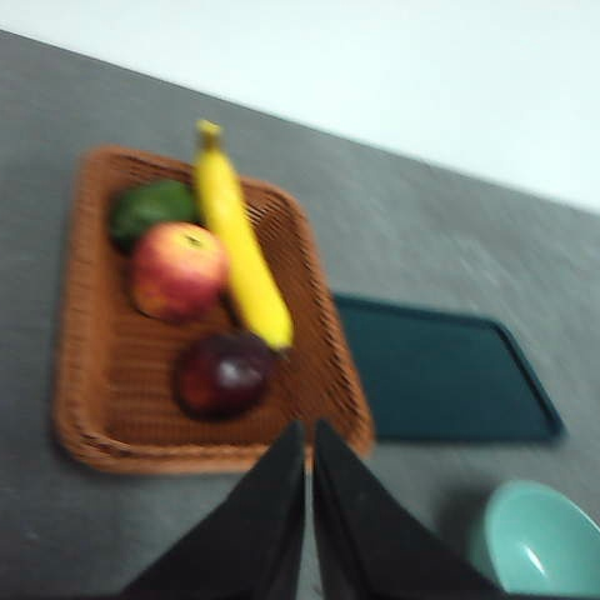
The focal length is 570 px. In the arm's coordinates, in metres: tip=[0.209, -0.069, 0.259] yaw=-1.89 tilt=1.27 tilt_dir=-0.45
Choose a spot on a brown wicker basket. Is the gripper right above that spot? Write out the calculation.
Brown wicker basket: pixel (91, 376)
Where the gripper would land: below the image
Gap right in the image ≈ -0.064 m
Gap up in the image ≈ 0.156 m
Image right, in the arm's axes = (cos(yaw), sin(yaw)) = (cos(-1.89), sin(-1.89)) = (-0.314, -0.949)
Image up, in the arm's axes = (-sin(yaw), cos(yaw)) = (0.949, -0.314)
Move = gap right × image right + gap up × image up = -0.064 × (-0.314, -0.949) + 0.156 × (0.949, -0.314) = (0.168, 0.012) m
New position = tip + move = (0.209, -0.069) + (0.168, 0.012) = (0.377, -0.057) m
Length of the move = √(0.168² + 0.012²) = 0.168 m
Lined up (within 0.02 m)? 0.168 ≥ 0.02, so no
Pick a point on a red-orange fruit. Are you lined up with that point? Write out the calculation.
Red-orange fruit: pixel (176, 268)
Where the gripper would land: below the image
Gap right in the image ≈ -0.036 m
Gap up in the image ≈ 0.241 m
Image right, in the arm's axes = (cos(yaw), sin(yaw)) = (cos(-1.89), sin(-1.89)) = (-0.314, -0.949)
Image up, in the arm's axes = (-sin(yaw), cos(yaw)) = (0.949, -0.314)
Move = gap right × image right + gap up × image up = -0.036 × (-0.314, -0.949) + 0.241 × (0.949, -0.314) = (0.240, -0.042) m
New position = tip + move = (0.209, -0.069) + (0.240, -0.042) = (0.449, -0.111) m
Length of the move = √(0.240² + (-0.042)²) = 0.244 m
Lined up (within 0.02 m)? 0.244 ≥ 0.02, so no
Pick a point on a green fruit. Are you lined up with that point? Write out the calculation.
Green fruit: pixel (151, 206)
Where the gripper would land: below the image
Gap right in the image ≈ -0.068 m
Gap up in the image ≈ 0.308 m
Image right, in the arm's axes = (cos(yaw), sin(yaw)) = (cos(-1.89), sin(-1.89)) = (-0.314, -0.949)
Image up, in the arm's axes = (-sin(yaw), cos(yaw)) = (0.949, -0.314)
Move = gap right × image right + gap up × image up = -0.068 × (-0.314, -0.949) + 0.308 × (0.949, -0.314) = (0.314, -0.032) m
New position = tip + move = (0.209, -0.069) + (0.314, -0.032) = (0.523, -0.101) m
Length of the move = √(0.314² + (-0.032)²) = 0.316 m
Lined up (within 0.02 m)? 0.316 ≥ 0.02, so no
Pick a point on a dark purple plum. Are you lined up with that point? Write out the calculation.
Dark purple plum: pixel (221, 376)
Where the gripper would land: below the image
Gap right in the image ≈ 0.009 m
Gap up in the image ≈ 0.167 m
Image right, in the arm's axes = (cos(yaw), sin(yaw)) = (cos(-1.89), sin(-1.89)) = (-0.314, -0.949)
Image up, in the arm's axes = (-sin(yaw), cos(yaw)) = (0.949, -0.314)
Move = gap right × image right + gap up × image up = 0.009 × (-0.314, -0.949) + 0.167 × (0.949, -0.314) = (0.156, -0.061) m
New position = tip + move = (0.209, -0.069) + (0.156, -0.061) = (0.365, -0.130) m
Length of the move = √(0.156² + (-0.061)²) = 0.168 m
Lined up (within 0.02 m)? 0.168 ≥ 0.02, so no
